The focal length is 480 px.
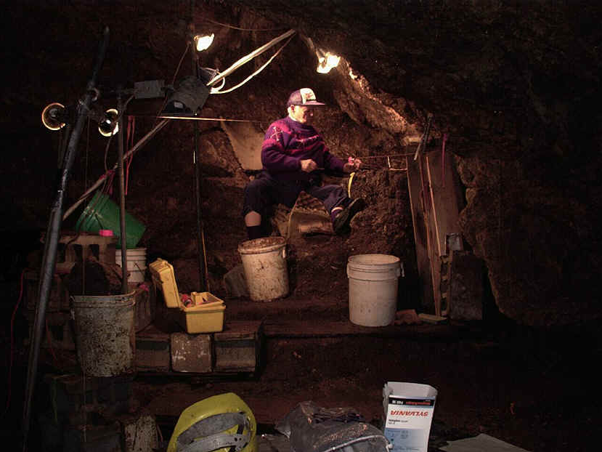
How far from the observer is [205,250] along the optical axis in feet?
23.3

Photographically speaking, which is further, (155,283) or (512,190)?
(155,283)

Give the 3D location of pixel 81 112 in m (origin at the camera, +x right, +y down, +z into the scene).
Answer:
(-1.81, -0.94, 3.94)

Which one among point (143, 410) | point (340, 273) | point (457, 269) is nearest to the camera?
point (143, 410)

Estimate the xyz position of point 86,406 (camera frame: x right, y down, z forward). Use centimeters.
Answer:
(-175, 148, 391)

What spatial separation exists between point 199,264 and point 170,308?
0.60 metres

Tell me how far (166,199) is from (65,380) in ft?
11.4

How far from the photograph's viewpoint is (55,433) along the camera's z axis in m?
4.01

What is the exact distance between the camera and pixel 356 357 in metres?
5.18

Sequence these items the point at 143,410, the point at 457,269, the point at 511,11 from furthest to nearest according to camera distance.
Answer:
the point at 457,269, the point at 143,410, the point at 511,11

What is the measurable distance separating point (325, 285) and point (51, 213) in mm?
3660

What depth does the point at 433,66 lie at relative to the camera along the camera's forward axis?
166 inches

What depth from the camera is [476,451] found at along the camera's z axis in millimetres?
3521

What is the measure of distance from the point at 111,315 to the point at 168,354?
41.5 inches

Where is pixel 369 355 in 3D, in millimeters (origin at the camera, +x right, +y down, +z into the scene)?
(746, 1401, 5169)

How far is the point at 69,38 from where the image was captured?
21.4 ft

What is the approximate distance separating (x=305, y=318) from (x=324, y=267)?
944mm

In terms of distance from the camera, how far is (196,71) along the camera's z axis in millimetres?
4925

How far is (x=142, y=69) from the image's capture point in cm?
693

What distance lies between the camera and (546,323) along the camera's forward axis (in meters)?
4.79

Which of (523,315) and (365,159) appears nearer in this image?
(523,315)

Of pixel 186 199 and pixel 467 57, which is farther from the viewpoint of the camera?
pixel 186 199

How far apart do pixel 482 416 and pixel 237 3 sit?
4.16 m
